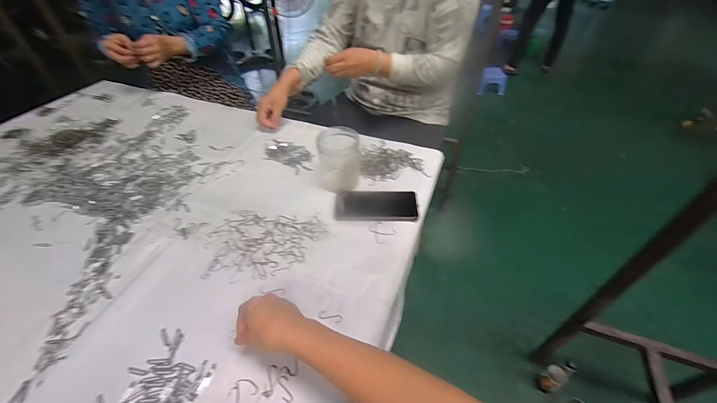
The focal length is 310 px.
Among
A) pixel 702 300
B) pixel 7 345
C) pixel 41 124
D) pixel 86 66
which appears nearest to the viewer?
pixel 7 345

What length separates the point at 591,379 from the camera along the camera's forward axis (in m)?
1.14

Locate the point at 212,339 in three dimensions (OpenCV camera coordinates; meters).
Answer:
(-0.213, 0.200, 0.449)

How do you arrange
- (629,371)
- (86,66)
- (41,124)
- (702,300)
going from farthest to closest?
(86,66) → (702,300) → (629,371) → (41,124)

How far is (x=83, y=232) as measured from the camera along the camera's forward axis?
0.60 m

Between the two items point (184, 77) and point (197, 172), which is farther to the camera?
point (184, 77)

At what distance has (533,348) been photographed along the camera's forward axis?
113.8 centimetres

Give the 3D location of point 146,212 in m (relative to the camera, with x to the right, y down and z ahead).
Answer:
(-0.438, 0.022, 0.640)

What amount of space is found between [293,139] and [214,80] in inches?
25.67

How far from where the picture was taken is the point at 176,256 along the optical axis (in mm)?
557

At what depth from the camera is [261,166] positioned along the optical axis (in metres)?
0.75

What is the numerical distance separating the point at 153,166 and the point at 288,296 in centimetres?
52.0

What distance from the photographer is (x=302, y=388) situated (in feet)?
1.32

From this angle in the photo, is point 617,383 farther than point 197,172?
Yes

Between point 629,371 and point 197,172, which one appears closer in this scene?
point 197,172

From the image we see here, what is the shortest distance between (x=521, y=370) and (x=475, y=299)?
0.885ft

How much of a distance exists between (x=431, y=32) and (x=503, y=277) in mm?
914

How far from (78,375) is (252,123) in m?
0.66

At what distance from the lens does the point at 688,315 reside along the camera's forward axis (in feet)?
3.91

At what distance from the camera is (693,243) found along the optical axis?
1.33m

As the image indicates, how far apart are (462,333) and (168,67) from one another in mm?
1481

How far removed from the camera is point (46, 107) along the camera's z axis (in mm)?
983

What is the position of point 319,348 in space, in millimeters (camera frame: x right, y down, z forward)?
(-39, 147, 310)
